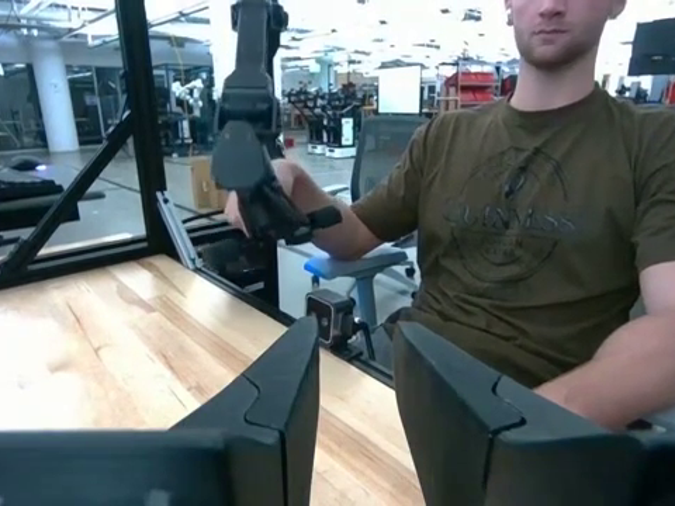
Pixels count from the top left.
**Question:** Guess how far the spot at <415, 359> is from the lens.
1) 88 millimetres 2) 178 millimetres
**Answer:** 1

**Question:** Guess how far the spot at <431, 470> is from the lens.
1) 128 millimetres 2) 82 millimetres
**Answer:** 2

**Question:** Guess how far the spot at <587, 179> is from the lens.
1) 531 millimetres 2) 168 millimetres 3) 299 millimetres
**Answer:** 1

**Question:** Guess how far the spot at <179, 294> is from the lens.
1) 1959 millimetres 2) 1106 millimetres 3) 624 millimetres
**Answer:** 3

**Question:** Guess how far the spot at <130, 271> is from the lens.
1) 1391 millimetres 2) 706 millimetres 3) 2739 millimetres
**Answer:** 2

